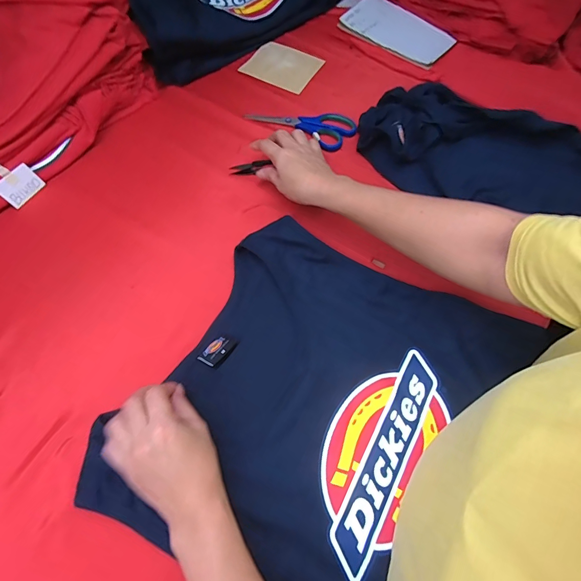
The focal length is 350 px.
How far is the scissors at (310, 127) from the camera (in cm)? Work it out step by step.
Edges: (246, 119), (351, 119)
Physical span across the line of sight ≈ 17.4 cm
Apparent span = 351 - 246 = 105 px
Depth = focal length × physical span / apparent span = 350 × 17.4 / 105 = 58.0 cm
